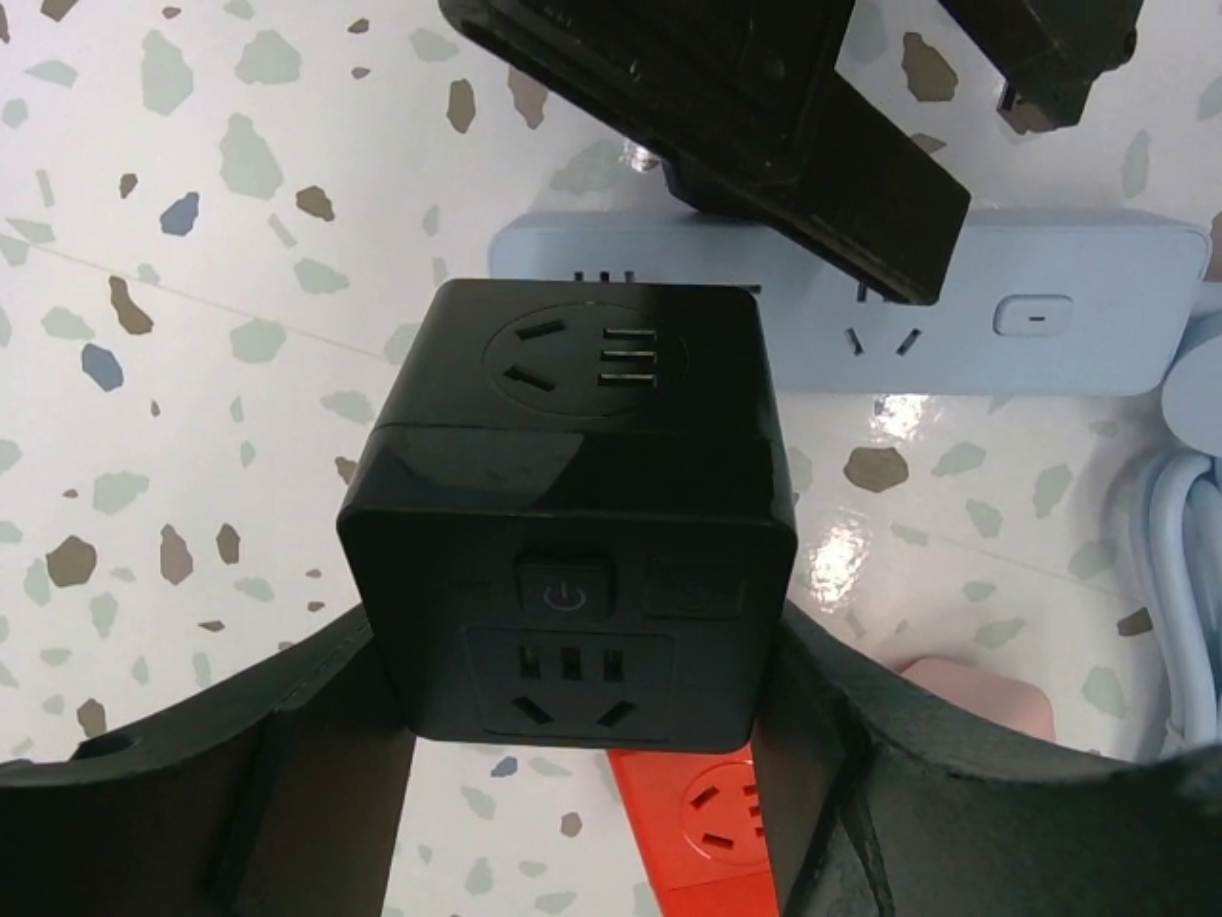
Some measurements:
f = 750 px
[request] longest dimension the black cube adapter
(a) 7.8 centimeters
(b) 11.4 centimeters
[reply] a
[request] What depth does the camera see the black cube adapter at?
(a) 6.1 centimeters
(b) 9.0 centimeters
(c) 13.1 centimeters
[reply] b
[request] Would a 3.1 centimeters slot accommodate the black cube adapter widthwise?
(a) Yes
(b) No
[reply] b
